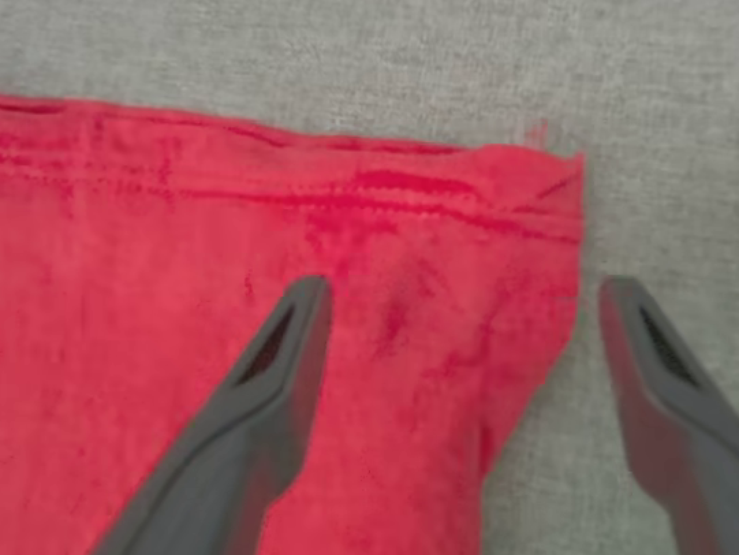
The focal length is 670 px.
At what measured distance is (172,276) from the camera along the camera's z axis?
0.16 meters

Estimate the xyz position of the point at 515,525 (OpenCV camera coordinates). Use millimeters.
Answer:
(29, 49, 132)

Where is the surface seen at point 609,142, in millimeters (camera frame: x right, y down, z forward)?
(54, -30, 144)

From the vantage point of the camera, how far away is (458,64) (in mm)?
158

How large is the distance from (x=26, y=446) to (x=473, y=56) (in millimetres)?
137

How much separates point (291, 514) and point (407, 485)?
0.03m

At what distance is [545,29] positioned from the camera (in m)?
0.15

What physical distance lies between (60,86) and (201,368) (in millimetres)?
91

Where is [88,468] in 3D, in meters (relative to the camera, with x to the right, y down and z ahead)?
(-0.061, 0.042, 0.155)

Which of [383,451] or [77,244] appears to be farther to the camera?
[77,244]

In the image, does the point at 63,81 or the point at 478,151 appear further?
the point at 63,81

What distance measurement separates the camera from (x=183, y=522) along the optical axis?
71 mm

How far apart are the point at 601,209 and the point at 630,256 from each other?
0.48 inches

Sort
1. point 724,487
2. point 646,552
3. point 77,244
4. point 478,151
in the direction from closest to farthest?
point 724,487 < point 646,552 < point 478,151 < point 77,244

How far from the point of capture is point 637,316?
9.3cm

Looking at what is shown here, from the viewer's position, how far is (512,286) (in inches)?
5.36

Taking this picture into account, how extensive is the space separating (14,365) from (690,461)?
151 millimetres

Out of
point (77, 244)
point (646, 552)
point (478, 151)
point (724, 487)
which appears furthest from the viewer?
point (77, 244)

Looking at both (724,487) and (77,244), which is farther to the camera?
(77,244)

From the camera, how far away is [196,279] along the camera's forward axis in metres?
0.16

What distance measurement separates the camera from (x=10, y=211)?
177mm

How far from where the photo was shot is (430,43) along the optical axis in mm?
162
